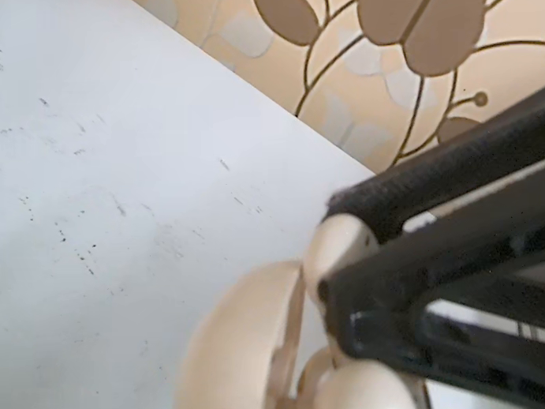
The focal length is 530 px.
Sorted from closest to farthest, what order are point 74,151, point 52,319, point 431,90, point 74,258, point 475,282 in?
point 475,282 < point 52,319 < point 74,258 < point 74,151 < point 431,90

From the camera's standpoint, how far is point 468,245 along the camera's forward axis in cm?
7.9

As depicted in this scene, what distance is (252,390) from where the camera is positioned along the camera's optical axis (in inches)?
2.79

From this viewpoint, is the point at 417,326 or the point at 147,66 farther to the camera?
the point at 147,66

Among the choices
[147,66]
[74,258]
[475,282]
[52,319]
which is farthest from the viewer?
[147,66]

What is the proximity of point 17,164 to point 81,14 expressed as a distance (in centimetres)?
24.3

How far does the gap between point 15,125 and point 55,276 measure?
5.04 inches

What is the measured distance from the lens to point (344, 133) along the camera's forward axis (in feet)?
2.216

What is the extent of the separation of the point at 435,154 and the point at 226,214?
0.334 meters

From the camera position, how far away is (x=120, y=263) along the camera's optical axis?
1.139 ft

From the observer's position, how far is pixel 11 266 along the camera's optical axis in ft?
1.029

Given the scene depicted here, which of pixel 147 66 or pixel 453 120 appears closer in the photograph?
pixel 147 66

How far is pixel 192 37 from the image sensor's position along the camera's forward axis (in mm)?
706

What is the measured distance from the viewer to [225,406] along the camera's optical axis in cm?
7.0

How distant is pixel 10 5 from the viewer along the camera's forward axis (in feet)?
1.664

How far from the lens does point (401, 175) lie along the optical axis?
10.1 cm

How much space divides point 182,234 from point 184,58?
265 millimetres

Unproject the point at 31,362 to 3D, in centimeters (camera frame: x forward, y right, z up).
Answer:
(28.1, -11.0, -6.7)

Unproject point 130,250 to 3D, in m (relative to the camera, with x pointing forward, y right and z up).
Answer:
(0.358, -0.085, -0.025)

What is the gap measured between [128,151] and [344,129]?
32.1 cm

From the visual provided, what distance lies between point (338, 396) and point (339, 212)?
3.5cm

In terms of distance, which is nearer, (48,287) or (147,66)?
(48,287)

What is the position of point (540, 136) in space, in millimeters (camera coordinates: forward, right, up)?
(94, 52, 12)
